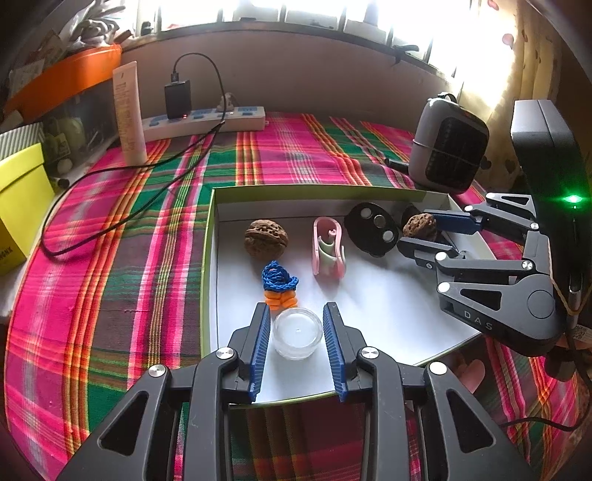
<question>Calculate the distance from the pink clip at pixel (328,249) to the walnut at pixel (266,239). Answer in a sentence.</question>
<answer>The direct distance between the pink clip at pixel (328,249) and the walnut at pixel (266,239) works out to 4.5 centimetres.</answer>
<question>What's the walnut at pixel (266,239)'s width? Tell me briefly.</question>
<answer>The walnut at pixel (266,239) measures 2.9 centimetres across.</answer>
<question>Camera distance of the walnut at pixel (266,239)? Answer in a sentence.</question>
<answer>The depth at the walnut at pixel (266,239) is 15.2 centimetres.</answer>
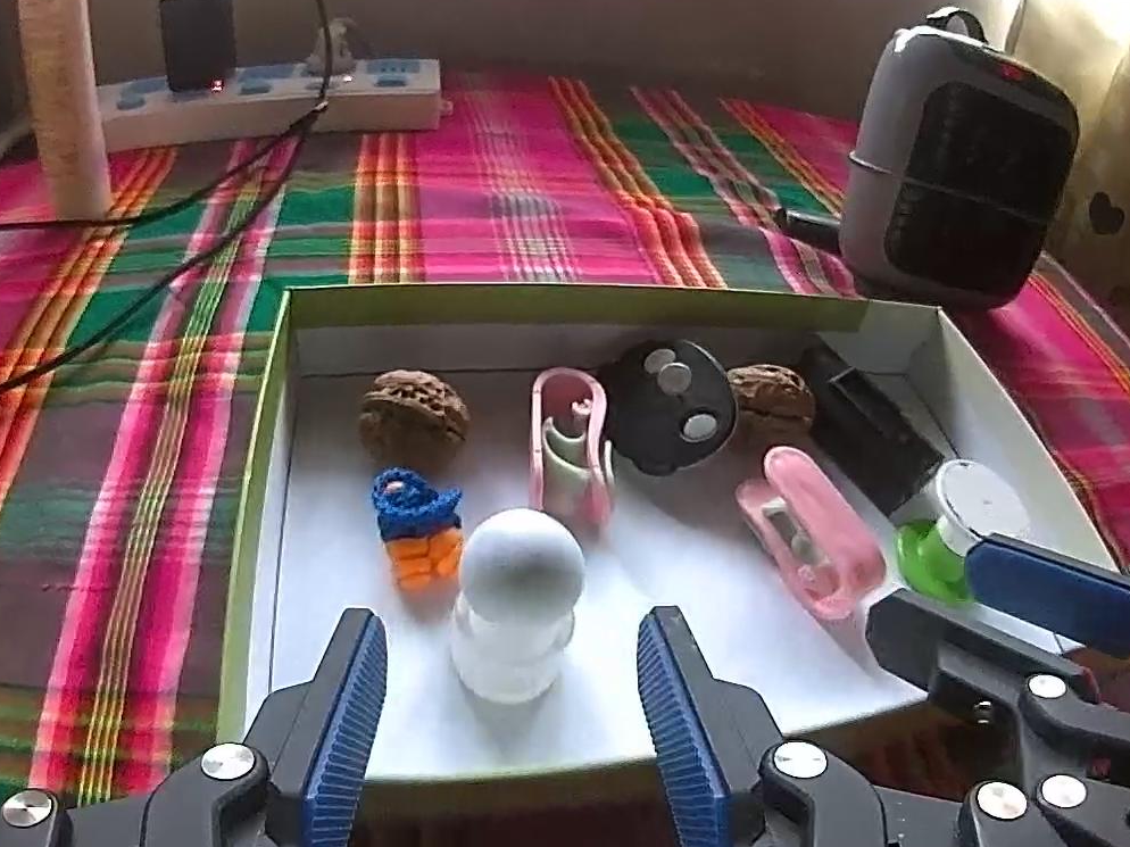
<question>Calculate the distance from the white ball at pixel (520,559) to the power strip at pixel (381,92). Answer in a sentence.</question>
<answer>The direct distance between the white ball at pixel (520,559) and the power strip at pixel (381,92) works out to 33.1 centimetres.</answer>
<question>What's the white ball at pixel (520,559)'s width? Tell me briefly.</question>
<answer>The white ball at pixel (520,559) measures 2.6 centimetres across.</answer>
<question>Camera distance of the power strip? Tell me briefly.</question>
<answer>The depth at the power strip is 36.6 centimetres.</answer>
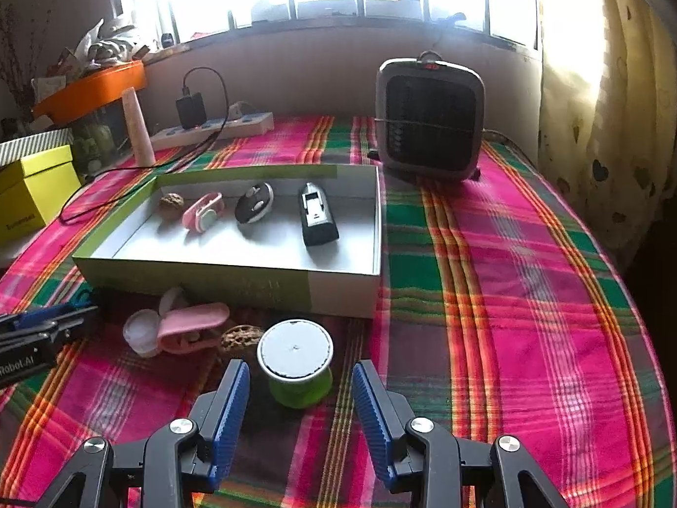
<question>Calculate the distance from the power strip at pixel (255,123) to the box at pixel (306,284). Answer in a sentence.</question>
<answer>The direct distance between the power strip at pixel (255,123) and the box at pixel (306,284) works out to 40.8 centimetres.</answer>
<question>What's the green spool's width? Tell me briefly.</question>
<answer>The green spool measures 3.1 centimetres across.</answer>
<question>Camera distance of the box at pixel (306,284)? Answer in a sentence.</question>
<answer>The depth at the box at pixel (306,284) is 16.7 centimetres.</answer>
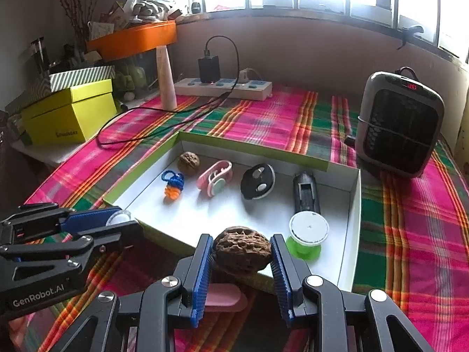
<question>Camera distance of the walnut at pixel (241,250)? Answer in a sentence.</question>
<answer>The depth at the walnut at pixel (241,250) is 10.2 centimetres.</answer>
